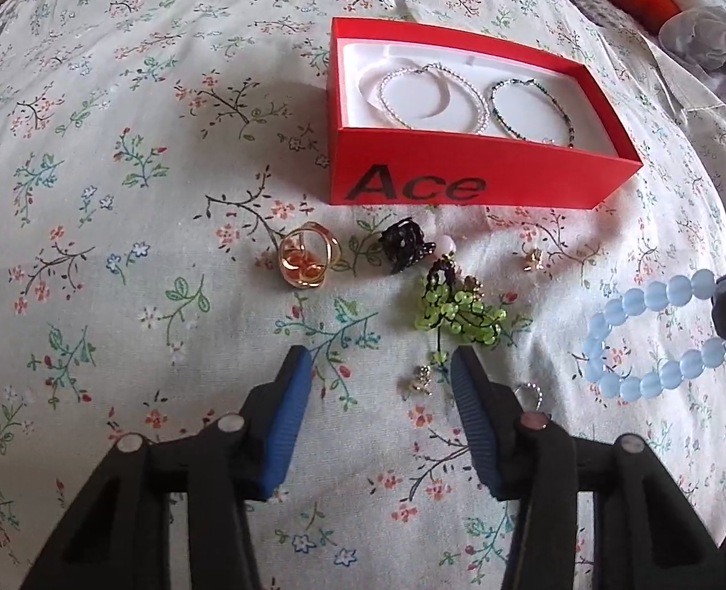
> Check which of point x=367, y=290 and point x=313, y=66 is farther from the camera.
Point x=313, y=66
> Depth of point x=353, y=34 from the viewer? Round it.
16 centimeters
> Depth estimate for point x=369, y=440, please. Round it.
14 centimeters
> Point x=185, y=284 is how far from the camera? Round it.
14 centimeters
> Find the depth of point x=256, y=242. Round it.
16 centimeters
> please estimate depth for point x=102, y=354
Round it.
12 centimeters
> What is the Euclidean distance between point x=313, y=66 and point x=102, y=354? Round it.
21 centimeters
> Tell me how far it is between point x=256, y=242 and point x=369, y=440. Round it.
10 centimeters
